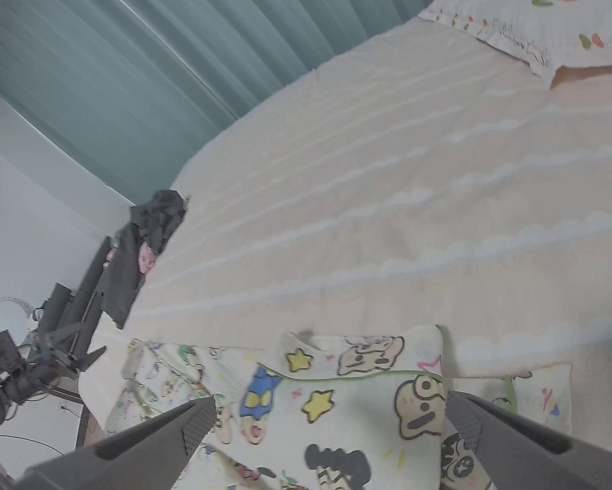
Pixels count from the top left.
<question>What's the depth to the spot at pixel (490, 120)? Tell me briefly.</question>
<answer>Somewhere near 22.6 centimeters.</answer>
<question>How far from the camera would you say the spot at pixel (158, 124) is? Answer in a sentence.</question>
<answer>That's 165.0 centimeters.</answer>
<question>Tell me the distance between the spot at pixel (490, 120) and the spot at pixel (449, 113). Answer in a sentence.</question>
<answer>My estimate is 6.2 centimeters.</answer>
